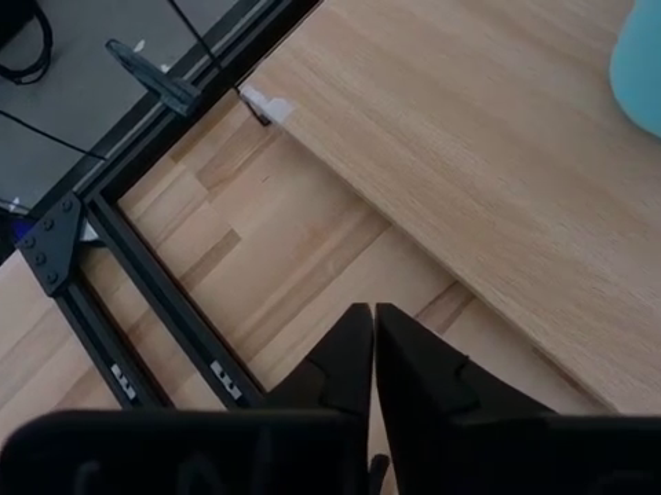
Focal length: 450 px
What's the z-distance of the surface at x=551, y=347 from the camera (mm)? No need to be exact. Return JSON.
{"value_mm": 208}
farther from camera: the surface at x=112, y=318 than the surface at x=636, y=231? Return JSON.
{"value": true}
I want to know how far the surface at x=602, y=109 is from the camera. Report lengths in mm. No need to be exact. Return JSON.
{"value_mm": 234}
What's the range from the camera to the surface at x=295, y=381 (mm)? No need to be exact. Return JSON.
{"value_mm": 66}
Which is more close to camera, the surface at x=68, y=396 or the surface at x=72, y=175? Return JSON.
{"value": "surface at x=68, y=396"}
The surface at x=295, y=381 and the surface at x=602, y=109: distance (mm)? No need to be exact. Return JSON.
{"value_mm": 243}
